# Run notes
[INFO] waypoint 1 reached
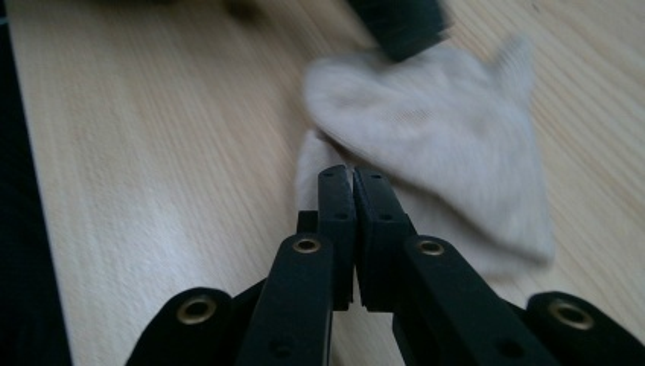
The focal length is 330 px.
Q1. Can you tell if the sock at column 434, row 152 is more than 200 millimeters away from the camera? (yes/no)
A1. No

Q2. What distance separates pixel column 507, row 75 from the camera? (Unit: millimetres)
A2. Depth: 150 millimeters.

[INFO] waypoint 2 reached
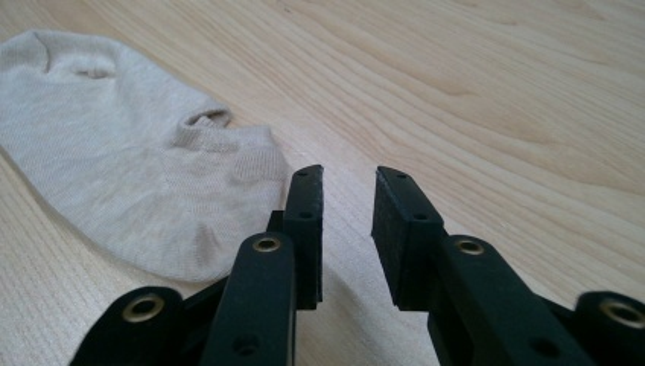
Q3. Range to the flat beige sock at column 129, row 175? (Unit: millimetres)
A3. The camera is 139 millimeters from the flat beige sock at column 129, row 175.

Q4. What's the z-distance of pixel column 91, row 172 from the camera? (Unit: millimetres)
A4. That's 140 millimeters.

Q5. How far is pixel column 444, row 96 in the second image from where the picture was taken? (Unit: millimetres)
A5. 191 millimeters, roughly.

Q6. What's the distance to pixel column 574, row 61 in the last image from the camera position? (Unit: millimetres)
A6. Roughly 220 millimeters.

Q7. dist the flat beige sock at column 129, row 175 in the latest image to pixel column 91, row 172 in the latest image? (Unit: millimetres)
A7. They're about 17 millimeters apart.

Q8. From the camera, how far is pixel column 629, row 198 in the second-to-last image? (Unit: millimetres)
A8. The camera is 126 millimeters from pixel column 629, row 198 in the second-to-last image.

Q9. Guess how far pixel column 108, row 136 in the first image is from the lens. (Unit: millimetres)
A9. Estimated at 126 millimeters.

